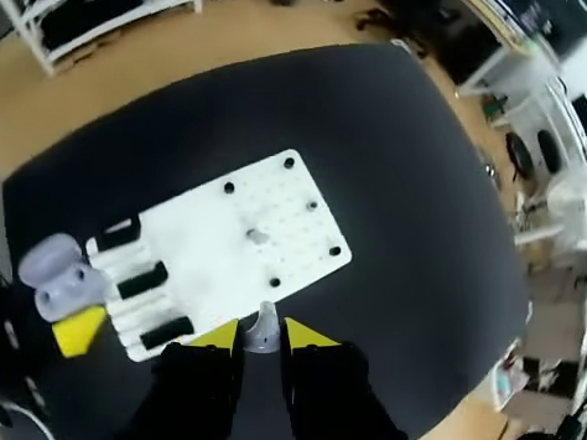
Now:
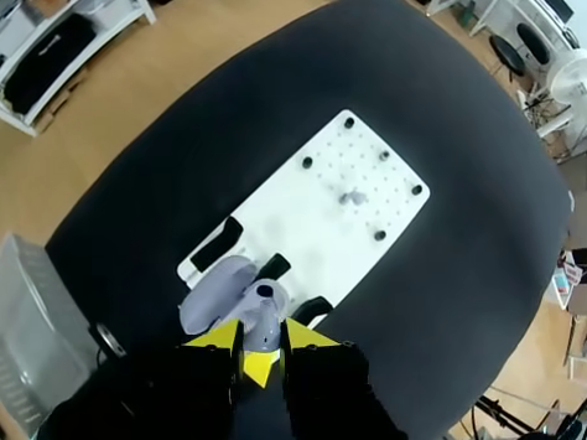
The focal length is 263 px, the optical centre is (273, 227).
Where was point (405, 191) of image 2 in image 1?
[323, 248]
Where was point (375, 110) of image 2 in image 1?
[326, 160]
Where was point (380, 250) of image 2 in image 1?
[271, 297]
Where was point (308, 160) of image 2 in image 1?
[230, 186]
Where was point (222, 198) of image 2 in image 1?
[143, 196]
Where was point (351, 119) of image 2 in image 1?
[291, 160]
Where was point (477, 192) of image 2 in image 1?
[411, 274]
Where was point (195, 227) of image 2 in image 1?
[112, 213]
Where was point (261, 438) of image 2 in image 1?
[113, 427]
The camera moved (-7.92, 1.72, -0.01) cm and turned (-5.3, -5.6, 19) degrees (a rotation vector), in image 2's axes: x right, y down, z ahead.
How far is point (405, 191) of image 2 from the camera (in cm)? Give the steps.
Match in image 1: (323, 248)
Lens distortion: too large to triangulate
Depth by eye ≈ 29.8 cm
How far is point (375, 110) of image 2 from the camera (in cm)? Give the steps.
Match in image 1: (326, 160)
Lens distortion: too large to triangulate
Depth by eye ≈ 31.7 cm
